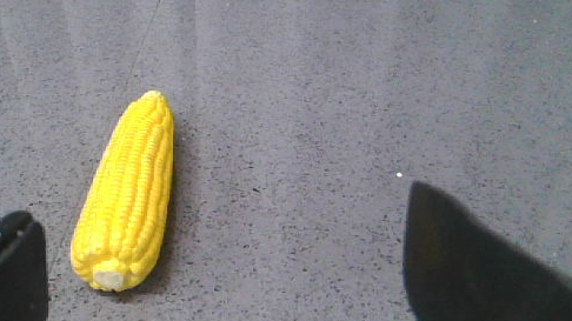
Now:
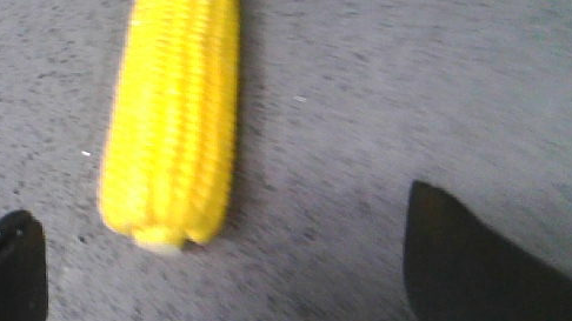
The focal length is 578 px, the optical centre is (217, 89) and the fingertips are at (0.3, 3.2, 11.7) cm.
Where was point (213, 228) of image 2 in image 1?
[148, 264]
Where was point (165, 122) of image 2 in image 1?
[121, 195]
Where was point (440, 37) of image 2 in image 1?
[307, 179]
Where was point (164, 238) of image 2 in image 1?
[113, 268]
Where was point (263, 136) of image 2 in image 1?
[187, 234]
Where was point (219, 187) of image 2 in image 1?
[155, 236]
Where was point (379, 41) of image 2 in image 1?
[267, 181]
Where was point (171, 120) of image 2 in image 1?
[125, 194]
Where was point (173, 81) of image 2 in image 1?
[128, 175]
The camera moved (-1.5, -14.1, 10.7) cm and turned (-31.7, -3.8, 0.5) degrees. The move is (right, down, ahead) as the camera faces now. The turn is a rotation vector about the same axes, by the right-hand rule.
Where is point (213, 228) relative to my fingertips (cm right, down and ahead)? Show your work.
In image 1: (148, 264)
Lens distortion: small
Without the rotation = (148, 264) rotated by (31.7, 3.8, -0.5) degrees = (188, -64)
Disparity in y = -64 − 228 = -292 px
Pixels from centre = -64 − 89 = -153 px
Depth = (focal length × move down − pixels from centre × move ahead) / disparity = (578 × (-14.1) − (-153) × 10.7) / (-292) = (-8149.8 − (-1637.1)) / (-292) = -6512.7 / (-292) = 22.3 cm
Right of the camera = (x − centre x) × depth / focal length = (213 − 217) × 22.3 / 578 = -0.2 cm
Down from the camera = (y − centre y) × depth / focal length = (228 − 89) × 22.3 / 578 = 5.4 cm
From the fingertips = (right, down, depth) − fingertips = (-0.2, 5.4, 22.3) − (0.3, 3.2, 11.7) = (-0.5, 2.2, 10.6) cm
Between the fingers? no
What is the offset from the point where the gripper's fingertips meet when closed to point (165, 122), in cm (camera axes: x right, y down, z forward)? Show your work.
In image 1: (121, 195)
Lens distortion: small
Without the rotation = (121, 195) rotated by (31.7, 3.8, -0.5) degrees = (156, -135)
Disparity in y = -135 − 122 = -257 px
Pixels from centre = -135 − 89 = -224 px
Depth = (focal length × move down − pixels from centre × move ahead) / disparity = (578 × (-14.1) − (-224) × 10.7) / (-257) = (-8149.8 − (-2396.8)) / (-257) = -5753 / (-257) = 22.4 cm
Right of the camera = (x − centre x) × depth / focal length = (165 − 217) × 22.4 / 578 = -2.0 cm
Down from the camera = (y − centre y) × depth / focal length = (122 − 89) × 22.4 / 578 = 1.3 cm
From the fingertips = (right, down, depth) − fingertips = (-2.0, 1.3, 22.4) − (0.3, 3.2, 11.7) = (-2.3, -1.9, 10.7) cm
Between the fingers? no
